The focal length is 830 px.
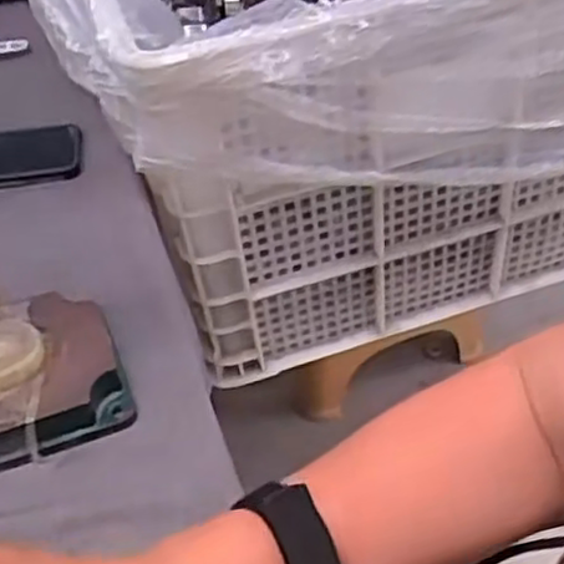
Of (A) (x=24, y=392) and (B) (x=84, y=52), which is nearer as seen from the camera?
(A) (x=24, y=392)

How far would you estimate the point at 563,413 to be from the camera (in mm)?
382

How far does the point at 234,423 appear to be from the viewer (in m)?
1.40

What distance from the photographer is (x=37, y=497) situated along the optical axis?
51.1 cm

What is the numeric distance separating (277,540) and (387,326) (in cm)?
64.1

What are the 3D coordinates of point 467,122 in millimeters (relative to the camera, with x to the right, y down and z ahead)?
(172, -148, 769)

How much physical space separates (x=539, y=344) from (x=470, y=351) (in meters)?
1.18

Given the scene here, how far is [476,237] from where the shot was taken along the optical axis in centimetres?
93.0

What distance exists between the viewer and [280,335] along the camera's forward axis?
92.5cm

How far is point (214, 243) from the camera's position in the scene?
80.7cm

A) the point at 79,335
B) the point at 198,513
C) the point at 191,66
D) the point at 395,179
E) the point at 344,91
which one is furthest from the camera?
the point at 395,179

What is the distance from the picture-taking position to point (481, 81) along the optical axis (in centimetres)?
74.4

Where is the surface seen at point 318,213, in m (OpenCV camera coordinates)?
(0.036, -0.068, 0.829)

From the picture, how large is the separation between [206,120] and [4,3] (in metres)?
0.51

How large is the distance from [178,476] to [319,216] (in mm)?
375

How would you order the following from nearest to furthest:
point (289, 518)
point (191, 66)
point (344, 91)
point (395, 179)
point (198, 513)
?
point (289, 518) < point (198, 513) < point (191, 66) < point (344, 91) < point (395, 179)

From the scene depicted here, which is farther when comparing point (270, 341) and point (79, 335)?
point (270, 341)

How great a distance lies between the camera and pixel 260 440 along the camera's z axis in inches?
55.54

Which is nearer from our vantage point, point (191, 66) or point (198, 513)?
point (198, 513)

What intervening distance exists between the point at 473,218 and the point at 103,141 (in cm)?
39.5

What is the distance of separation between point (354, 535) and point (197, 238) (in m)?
0.48

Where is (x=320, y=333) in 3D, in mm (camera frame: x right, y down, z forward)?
(44, 58, 944)

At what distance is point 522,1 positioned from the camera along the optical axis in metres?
0.70
